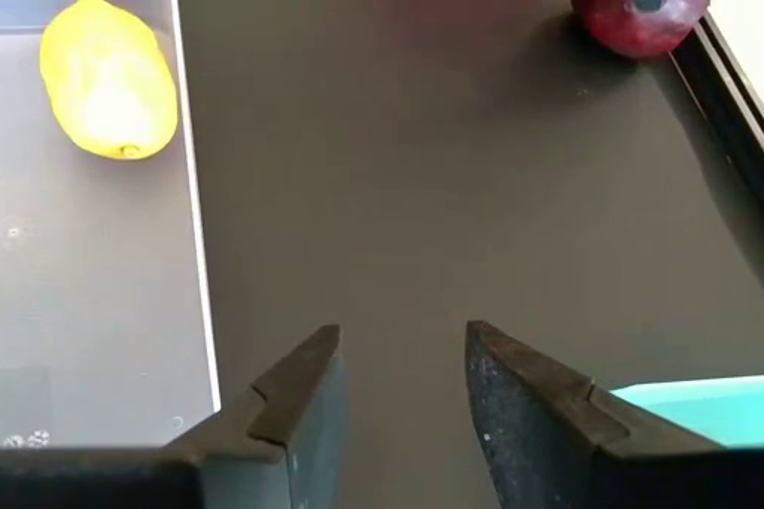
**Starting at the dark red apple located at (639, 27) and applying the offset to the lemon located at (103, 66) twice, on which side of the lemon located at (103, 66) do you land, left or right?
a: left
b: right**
a

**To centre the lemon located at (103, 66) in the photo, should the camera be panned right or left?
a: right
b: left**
b

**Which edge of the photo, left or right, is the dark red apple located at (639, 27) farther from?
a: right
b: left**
b

